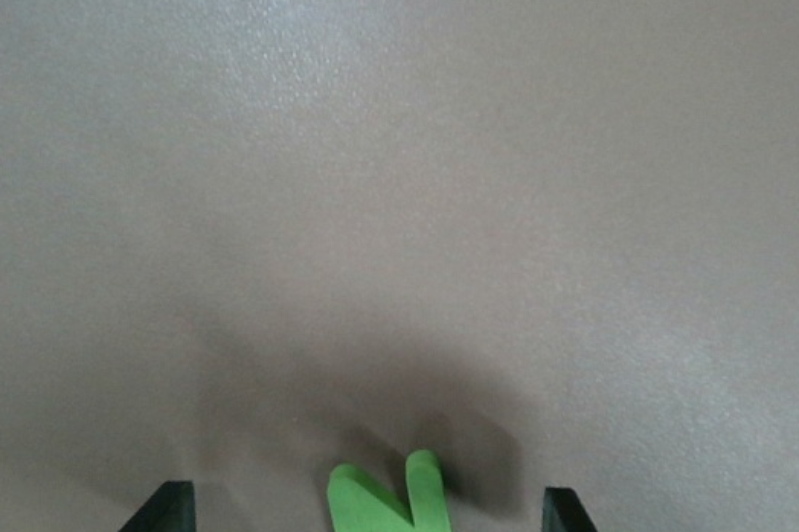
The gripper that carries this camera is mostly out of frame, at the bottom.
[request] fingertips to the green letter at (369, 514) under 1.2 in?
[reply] yes
